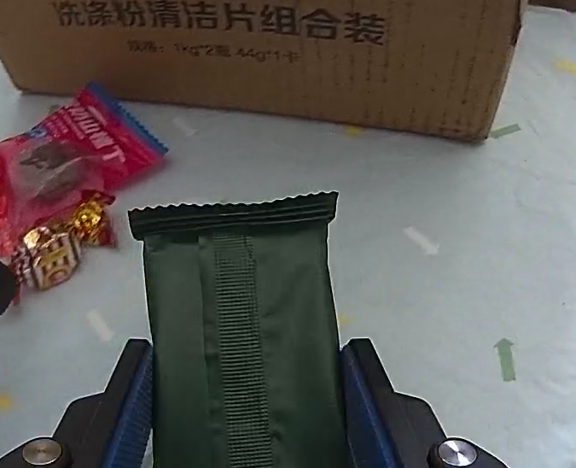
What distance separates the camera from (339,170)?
203 mm

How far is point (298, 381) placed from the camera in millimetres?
110

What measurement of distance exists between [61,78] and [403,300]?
0.182 metres

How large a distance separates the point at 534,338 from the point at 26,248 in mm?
177

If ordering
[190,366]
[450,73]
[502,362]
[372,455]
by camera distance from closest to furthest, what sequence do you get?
1. [372,455]
2. [190,366]
3. [502,362]
4. [450,73]

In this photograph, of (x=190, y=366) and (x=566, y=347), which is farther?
(x=566, y=347)

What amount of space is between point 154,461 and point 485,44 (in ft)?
0.521

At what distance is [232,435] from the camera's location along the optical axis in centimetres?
10.4

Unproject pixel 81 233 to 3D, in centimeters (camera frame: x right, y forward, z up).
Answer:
(-7.6, 18.4, 0.0)

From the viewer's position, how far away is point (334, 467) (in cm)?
10.4

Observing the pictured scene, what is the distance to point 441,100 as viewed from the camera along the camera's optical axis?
189mm

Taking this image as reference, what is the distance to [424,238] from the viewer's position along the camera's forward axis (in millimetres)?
184

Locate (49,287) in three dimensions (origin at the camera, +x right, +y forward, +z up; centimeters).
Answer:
(-8.8, 18.0, -2.0)

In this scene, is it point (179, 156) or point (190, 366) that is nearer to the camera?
point (190, 366)

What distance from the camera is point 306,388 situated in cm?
10.9

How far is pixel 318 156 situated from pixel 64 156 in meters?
0.100

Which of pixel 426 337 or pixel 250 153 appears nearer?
pixel 426 337

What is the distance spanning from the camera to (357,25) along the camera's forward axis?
0.553 ft

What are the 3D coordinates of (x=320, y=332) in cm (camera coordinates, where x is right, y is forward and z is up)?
(0.7, 11.5, -2.2)

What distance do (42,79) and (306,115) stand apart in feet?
0.431

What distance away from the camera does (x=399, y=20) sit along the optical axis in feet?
0.533

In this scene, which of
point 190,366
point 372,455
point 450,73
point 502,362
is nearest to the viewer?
point 372,455
